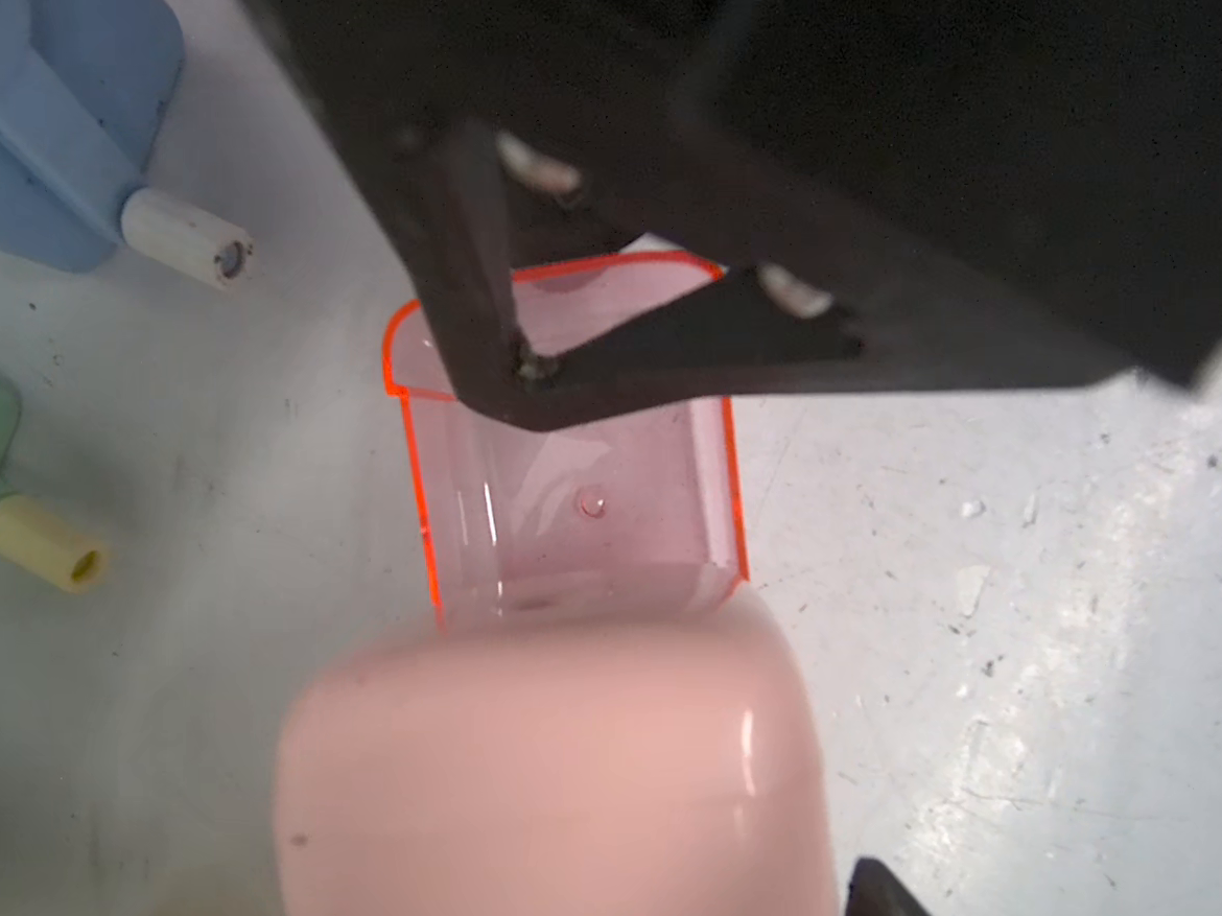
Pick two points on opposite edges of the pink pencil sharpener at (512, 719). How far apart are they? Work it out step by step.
Physical size ≈ 4.5 cm
Endpoints: (280, 737), (806, 698)
Size in pixels = √((806 - 280)² + (737 - 698)²) = 527 px
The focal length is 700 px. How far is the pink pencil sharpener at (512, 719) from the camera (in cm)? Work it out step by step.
Depth = focal length · physical size / size in pixels = 700 · 4.5 / 527 = 6.0 cm
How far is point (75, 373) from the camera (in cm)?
14.3
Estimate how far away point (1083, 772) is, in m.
0.129
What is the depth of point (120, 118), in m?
0.131
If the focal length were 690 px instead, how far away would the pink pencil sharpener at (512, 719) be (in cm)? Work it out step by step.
Depth = focal length · physical size / size in pixels = 690 · 4.5 / 527 = 5.9 cm
